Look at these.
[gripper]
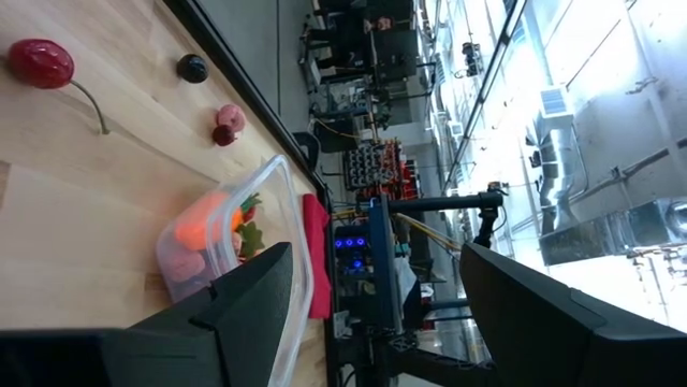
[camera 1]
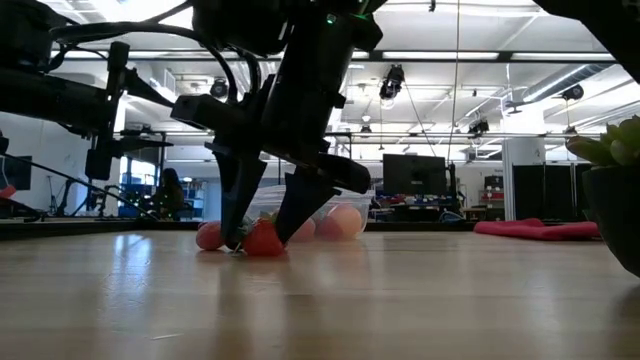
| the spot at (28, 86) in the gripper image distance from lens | 0.18 metres |
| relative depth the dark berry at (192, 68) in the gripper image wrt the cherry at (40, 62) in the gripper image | 0.14 metres |
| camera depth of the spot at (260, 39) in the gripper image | 2.92 metres |
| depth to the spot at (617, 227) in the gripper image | 2.75 metres |
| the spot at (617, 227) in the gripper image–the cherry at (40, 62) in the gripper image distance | 3.48 metres |
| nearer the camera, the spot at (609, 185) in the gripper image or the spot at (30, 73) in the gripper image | the spot at (30, 73) in the gripper image |
